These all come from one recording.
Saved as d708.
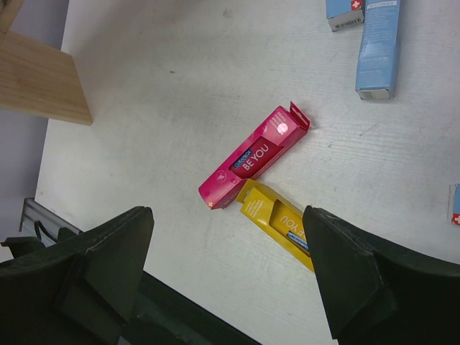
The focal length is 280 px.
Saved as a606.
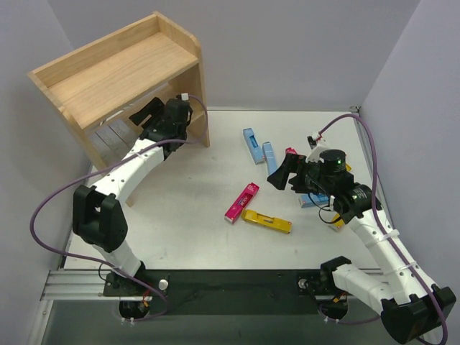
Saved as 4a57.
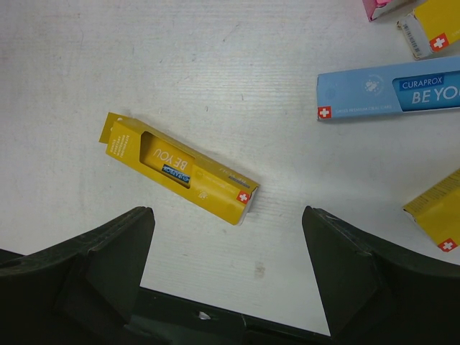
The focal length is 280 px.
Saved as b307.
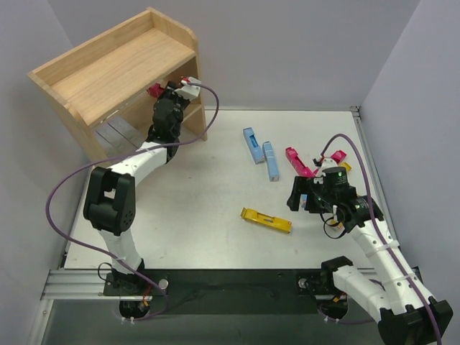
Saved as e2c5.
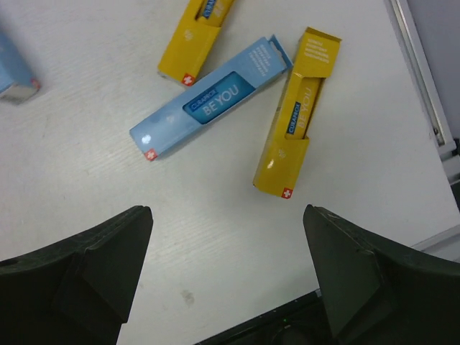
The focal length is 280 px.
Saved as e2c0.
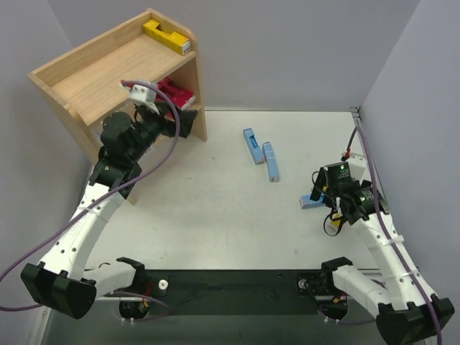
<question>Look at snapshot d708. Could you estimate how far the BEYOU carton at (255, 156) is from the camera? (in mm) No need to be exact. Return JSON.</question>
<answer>{"estimate_mm": 361}</answer>
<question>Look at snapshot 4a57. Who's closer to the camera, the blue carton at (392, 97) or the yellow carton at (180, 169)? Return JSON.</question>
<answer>{"estimate": "blue carton"}</answer>
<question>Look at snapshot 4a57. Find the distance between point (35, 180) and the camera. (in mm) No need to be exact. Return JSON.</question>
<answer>{"estimate_mm": 375}</answer>
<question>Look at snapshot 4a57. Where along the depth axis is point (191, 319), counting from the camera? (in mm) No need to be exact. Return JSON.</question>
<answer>{"estimate_mm": 341}</answer>
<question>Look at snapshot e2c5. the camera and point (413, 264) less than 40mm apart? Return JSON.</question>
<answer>{"estimate": false}</answer>
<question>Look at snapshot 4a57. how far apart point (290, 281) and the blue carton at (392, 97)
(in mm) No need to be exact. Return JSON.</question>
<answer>{"estimate_mm": 201}</answer>
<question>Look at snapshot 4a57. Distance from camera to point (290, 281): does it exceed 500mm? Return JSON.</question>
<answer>{"estimate": false}</answer>
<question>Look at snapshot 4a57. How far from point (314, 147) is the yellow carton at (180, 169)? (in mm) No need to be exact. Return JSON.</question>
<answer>{"estimate_mm": 132}</answer>
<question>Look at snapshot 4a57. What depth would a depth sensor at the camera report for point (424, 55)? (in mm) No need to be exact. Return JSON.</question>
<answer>{"estimate_mm": 219}</answer>
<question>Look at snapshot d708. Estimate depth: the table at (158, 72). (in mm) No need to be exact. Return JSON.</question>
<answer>{"estimate_mm": 502}</answer>
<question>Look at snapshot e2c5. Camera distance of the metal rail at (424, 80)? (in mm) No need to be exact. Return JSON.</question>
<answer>{"estimate_mm": 315}</answer>
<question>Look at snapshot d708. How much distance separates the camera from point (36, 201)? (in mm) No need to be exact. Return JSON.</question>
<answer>{"estimate_mm": 715}</answer>
